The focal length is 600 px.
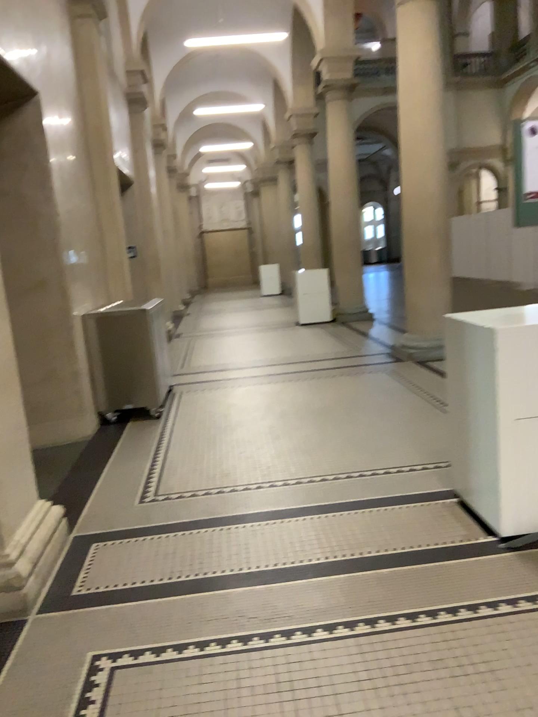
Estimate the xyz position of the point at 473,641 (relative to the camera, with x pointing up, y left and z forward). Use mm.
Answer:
(-987, -704, 2074)

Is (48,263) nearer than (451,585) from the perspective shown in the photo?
No

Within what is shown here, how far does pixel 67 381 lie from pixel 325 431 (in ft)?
7.13

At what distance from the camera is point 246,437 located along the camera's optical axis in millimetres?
4555

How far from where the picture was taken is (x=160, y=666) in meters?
2.11

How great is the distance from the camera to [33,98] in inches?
181

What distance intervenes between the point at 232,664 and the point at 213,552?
0.83 metres

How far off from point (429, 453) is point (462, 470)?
0.70 m

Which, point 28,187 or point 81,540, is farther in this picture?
point 28,187

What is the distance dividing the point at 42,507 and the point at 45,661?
917mm

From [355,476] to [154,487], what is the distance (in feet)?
4.11

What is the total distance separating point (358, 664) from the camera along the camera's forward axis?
2021 millimetres

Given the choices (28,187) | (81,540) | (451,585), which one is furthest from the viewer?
(28,187)

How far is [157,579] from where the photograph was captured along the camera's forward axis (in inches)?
105

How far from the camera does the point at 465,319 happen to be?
2.89m

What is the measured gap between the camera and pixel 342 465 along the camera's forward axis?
3848 millimetres

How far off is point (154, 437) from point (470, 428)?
2635mm

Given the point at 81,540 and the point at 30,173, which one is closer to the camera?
the point at 81,540

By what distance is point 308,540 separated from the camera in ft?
9.53

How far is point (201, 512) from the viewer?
333 centimetres

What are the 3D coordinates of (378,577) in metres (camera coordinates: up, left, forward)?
(-0.91, -0.45, 2.47)

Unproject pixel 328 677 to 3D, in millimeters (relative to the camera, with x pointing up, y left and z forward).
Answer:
(-1068, -192, 1990)

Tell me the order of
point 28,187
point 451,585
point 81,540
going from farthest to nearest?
point 28,187, point 81,540, point 451,585
